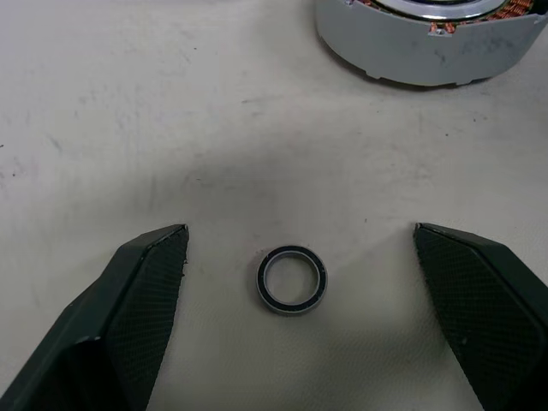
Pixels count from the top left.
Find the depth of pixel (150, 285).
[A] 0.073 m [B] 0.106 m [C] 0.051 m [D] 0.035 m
A
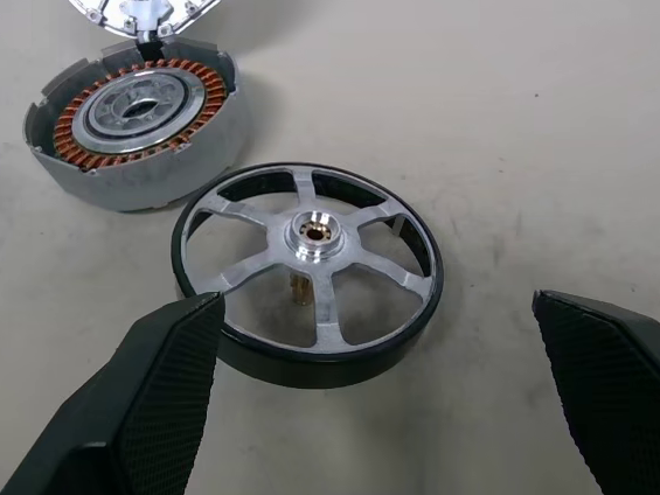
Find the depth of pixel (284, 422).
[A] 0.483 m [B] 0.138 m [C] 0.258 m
B
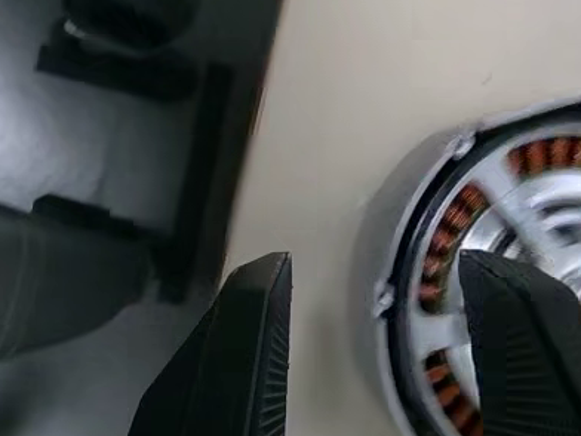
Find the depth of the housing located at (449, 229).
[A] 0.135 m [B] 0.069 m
A
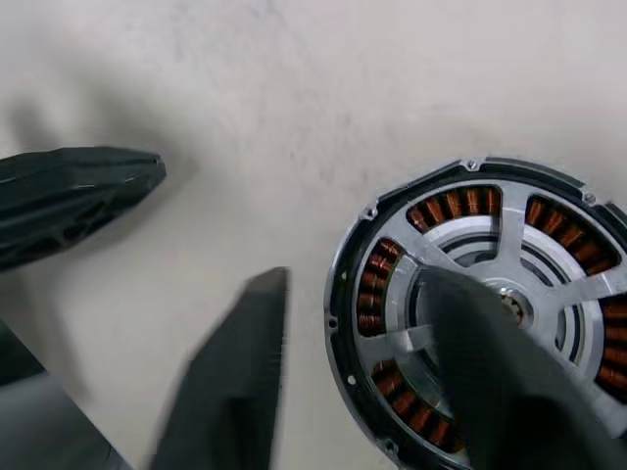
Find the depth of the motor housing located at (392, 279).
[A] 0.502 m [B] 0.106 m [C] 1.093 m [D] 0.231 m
B
